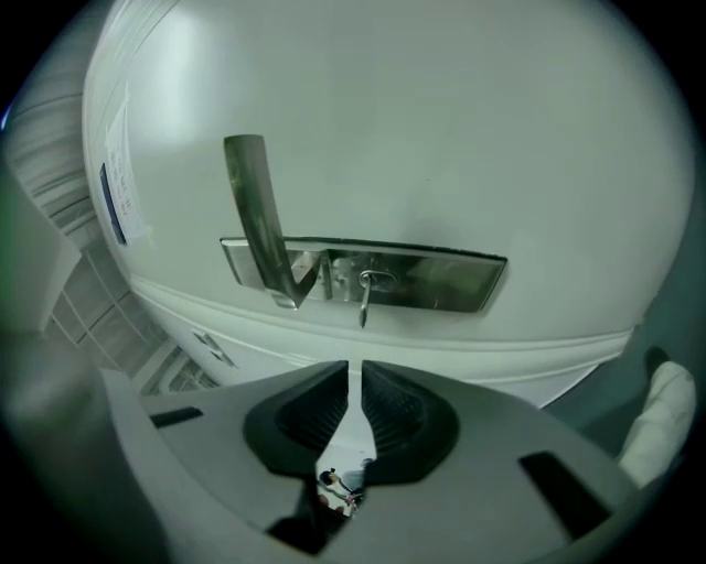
I want to know how far the spot at pixel (311,133) is from the camera. Reply in plain English.

Along the camera's viewing axis, the spot at pixel (311,133) is 4.2 inches out.

Which is at less depth: the spot at pixel (258,139) or the spot at pixel (234,220)? Reply in plain English.

Of the spot at pixel (258,139) and the spot at pixel (234,220), nearest the camera position is the spot at pixel (258,139).

i need the depth for the spot at pixel (298,140)
Reply in plain English.

Looking through the camera, the spot at pixel (298,140) is about 4.4 inches away.

Which one is farther, camera-wise: the spot at pixel (477,381) or the spot at pixel (424,208)? Reply in plain English.

Measured from the camera, the farther of the spot at pixel (477,381) and the spot at pixel (424,208) is the spot at pixel (477,381).

In this photo, does the spot at pixel (345,250) lie less than 10 inches from the point the shot was taken from?

Yes.

